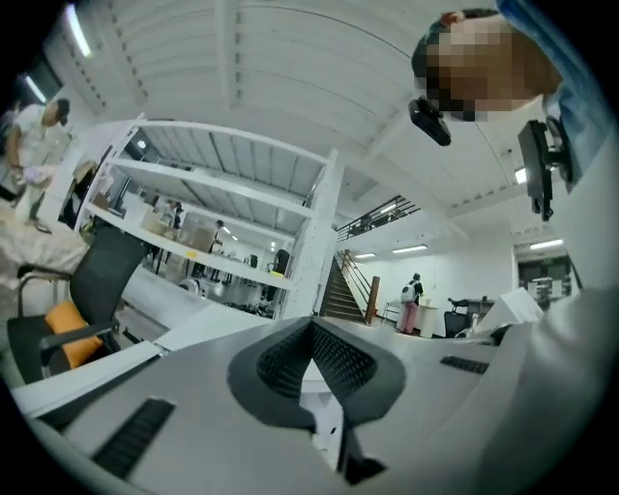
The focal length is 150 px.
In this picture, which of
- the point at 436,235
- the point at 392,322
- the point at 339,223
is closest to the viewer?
the point at 436,235

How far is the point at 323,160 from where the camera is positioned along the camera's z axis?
2.959ft

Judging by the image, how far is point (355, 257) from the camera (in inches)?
211.61

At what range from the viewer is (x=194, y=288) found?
113.8 centimetres

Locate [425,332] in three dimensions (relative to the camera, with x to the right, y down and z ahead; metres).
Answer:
(2.596, 1.935, 2.473)

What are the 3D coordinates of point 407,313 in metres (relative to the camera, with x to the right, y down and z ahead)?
(2.278, 1.571, 2.820)

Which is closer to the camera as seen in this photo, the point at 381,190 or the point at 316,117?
the point at 316,117

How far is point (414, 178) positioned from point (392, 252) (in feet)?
9.777

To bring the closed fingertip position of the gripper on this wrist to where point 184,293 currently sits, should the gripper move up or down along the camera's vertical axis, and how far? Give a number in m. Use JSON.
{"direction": "down", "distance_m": 0.349}

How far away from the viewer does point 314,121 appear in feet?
4.866

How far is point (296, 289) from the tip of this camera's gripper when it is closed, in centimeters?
64.9

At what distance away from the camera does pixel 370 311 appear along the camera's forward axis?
11.015 feet

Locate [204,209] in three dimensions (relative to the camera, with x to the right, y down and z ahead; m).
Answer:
(-1.000, -0.352, 1.203)

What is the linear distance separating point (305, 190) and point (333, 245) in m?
2.247

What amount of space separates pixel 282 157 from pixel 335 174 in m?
0.664

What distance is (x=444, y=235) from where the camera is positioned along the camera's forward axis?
300.0cm

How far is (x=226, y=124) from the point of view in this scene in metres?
1.436

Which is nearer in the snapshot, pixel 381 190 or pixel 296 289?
pixel 296 289

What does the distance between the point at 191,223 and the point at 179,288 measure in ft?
2.056

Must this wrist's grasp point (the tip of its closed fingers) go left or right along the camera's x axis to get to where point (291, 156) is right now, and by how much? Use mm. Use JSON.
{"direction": "left", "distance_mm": 132}

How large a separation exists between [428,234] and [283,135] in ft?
13.131

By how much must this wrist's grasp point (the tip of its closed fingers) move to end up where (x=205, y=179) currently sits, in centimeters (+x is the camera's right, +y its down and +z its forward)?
(-60.8, -44.1, 59.0)

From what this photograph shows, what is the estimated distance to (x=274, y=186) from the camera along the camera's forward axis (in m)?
1.387

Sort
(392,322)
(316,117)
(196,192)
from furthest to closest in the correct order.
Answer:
(392,322) → (316,117) → (196,192)

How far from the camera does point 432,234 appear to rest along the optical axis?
3.180 metres

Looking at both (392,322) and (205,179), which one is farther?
(392,322)

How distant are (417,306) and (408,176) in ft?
9.152
